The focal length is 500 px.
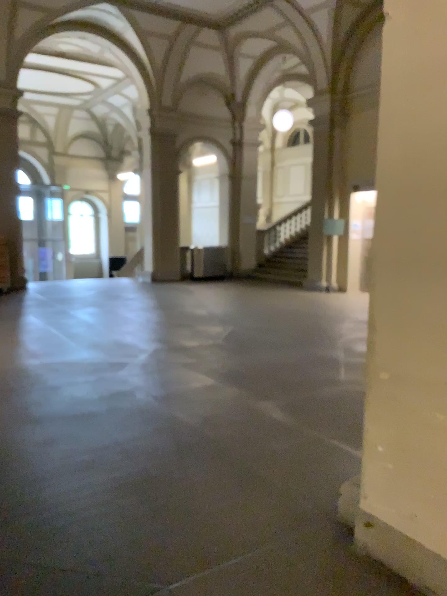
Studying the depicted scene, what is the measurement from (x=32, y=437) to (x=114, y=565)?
1.66 meters

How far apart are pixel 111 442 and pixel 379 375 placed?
214 cm

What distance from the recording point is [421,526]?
7.05ft

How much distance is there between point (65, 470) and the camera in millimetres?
3209

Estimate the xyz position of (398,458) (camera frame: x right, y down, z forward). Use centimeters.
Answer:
(77, 72, 223)

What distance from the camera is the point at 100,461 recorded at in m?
3.34

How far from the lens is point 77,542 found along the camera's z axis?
8.16 feet

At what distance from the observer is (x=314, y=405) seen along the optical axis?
443 cm

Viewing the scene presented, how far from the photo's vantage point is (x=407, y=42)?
207 centimetres

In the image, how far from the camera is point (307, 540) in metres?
2.53

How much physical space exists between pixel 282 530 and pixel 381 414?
85 cm

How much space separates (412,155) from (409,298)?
0.59m

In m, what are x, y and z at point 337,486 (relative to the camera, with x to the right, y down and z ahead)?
(0.68, 1.15, 3.03)

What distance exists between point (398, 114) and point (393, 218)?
44cm

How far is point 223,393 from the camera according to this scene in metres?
4.71

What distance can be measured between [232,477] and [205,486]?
0.21 m

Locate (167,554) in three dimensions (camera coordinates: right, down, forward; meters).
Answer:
(-0.27, 1.23, 2.41)

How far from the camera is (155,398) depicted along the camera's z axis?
4.56 metres
